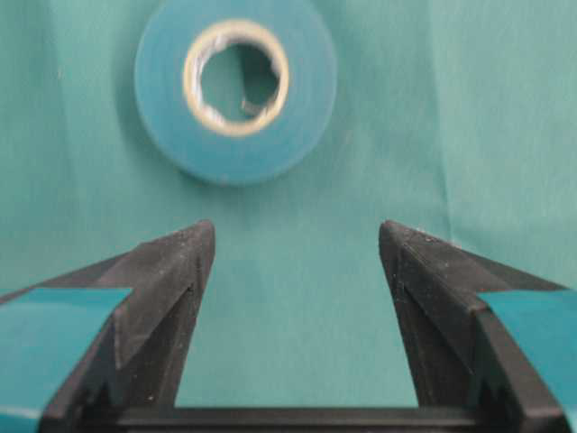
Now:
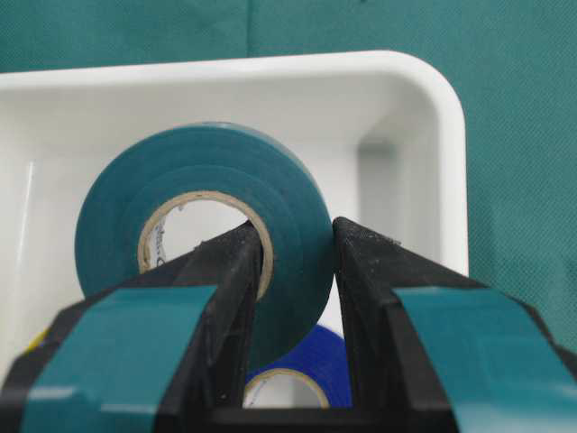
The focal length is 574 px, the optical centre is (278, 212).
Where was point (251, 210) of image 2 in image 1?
moved
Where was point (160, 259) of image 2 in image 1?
moved
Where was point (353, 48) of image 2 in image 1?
out of view
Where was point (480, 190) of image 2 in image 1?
out of view
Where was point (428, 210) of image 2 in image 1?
out of view
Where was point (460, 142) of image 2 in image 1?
out of view
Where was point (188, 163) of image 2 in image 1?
out of view
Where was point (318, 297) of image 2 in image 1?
moved
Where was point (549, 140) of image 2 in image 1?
out of view
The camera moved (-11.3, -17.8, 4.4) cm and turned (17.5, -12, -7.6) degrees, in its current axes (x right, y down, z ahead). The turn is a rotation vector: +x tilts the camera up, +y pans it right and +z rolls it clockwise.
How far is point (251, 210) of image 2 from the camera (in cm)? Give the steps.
Same point in image 1: it moved, so can't triangulate
Depth: about 13.8 cm
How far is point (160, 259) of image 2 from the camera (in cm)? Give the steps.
Same point in image 1: it moved, so can't triangulate
Depth: about 14.8 cm
